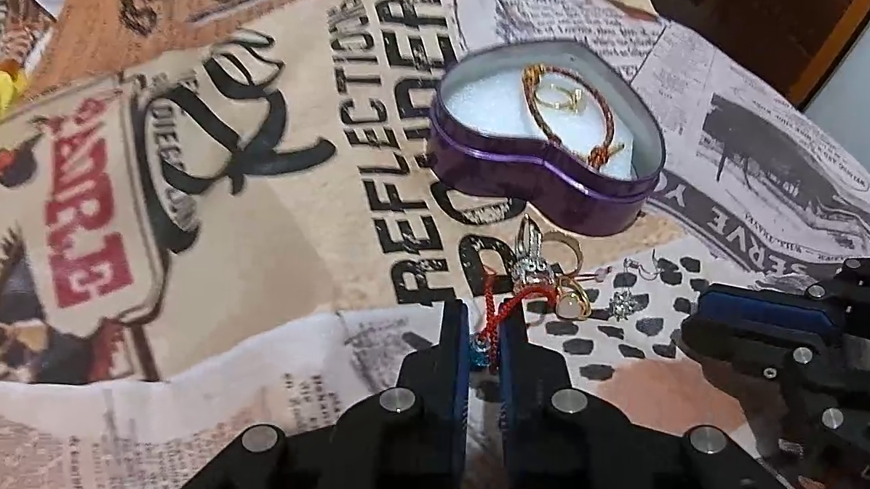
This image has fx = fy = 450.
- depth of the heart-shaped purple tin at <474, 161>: 17.1 cm
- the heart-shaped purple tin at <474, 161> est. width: 9.9 cm
